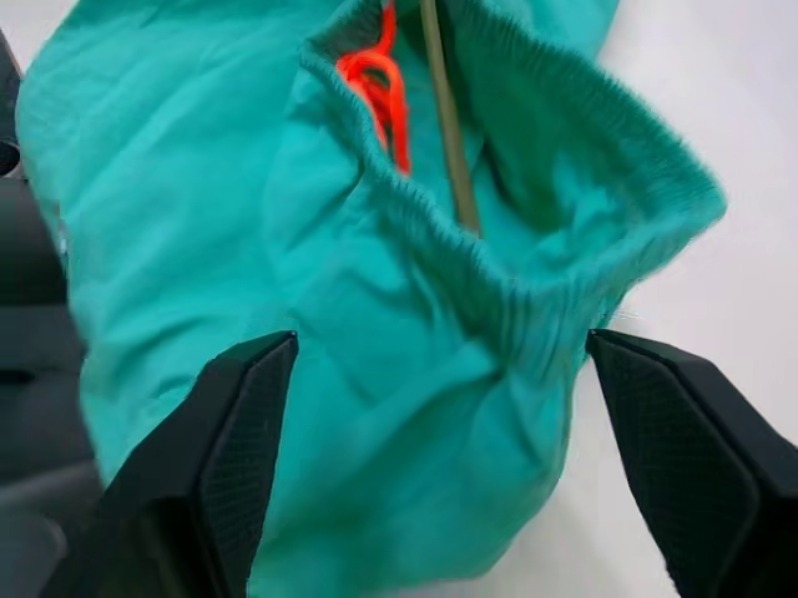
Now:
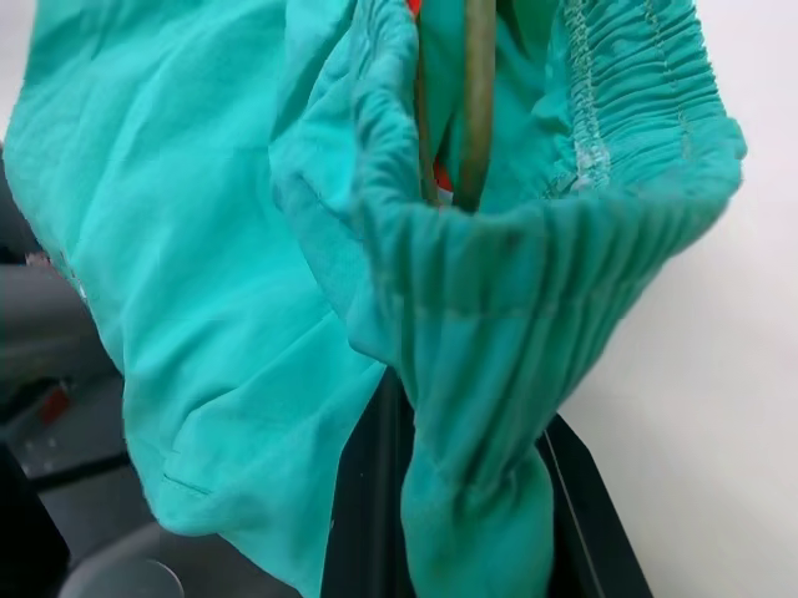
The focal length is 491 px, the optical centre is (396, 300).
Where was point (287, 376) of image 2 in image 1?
hidden
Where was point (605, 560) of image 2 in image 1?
on the gripper
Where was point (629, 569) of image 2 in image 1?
on the gripper
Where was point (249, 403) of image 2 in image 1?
hidden
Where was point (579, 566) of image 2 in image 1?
on the gripper
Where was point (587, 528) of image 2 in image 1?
on the gripper
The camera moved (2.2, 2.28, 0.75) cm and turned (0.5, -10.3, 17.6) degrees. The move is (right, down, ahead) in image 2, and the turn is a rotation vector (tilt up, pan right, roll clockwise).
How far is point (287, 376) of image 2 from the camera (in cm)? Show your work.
Match in image 1: hidden, so can't triangulate
Depth ≈ 11.0 cm
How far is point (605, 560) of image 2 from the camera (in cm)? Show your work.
Match in image 1: it moves with the camera, so can't triangulate
Depth ≈ 5.7 cm
